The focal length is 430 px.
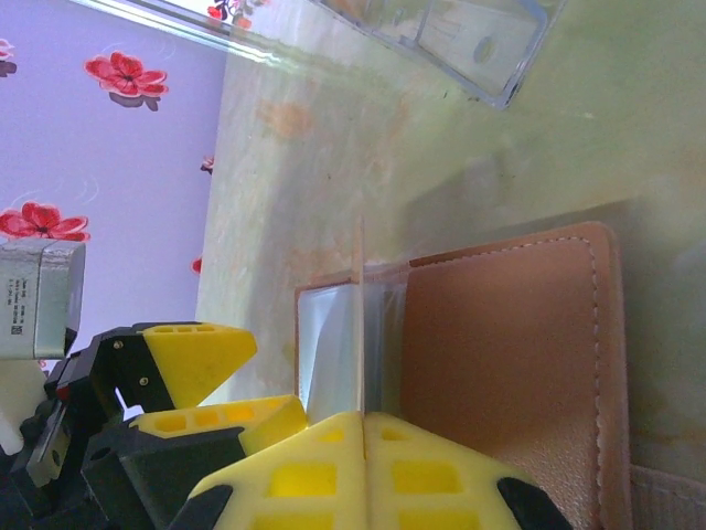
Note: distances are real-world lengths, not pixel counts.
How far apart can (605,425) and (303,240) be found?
0.188 metres

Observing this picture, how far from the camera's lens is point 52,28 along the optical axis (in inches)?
25.62

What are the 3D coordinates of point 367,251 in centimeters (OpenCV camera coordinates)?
(0.5, -0.6, 17.0)

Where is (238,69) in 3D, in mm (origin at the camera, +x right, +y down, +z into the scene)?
(-149, -250, 543)

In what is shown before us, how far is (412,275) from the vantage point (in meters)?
0.125

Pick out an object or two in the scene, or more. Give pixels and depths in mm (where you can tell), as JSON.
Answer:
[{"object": "clear plastic case", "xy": [462, 33]}, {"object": "credit cards", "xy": [361, 316], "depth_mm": 143}]

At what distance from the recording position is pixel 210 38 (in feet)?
2.430

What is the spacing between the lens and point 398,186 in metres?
0.154

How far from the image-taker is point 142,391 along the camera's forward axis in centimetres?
24.2

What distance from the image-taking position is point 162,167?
2.322 feet

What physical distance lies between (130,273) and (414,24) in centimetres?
64.6

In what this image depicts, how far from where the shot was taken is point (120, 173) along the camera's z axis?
678 millimetres

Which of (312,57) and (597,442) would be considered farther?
(312,57)

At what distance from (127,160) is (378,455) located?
2.439ft

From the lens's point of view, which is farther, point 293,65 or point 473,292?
point 293,65

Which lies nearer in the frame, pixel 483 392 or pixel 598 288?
pixel 598 288

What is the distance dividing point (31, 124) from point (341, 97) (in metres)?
0.639

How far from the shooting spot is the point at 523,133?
10.5 cm
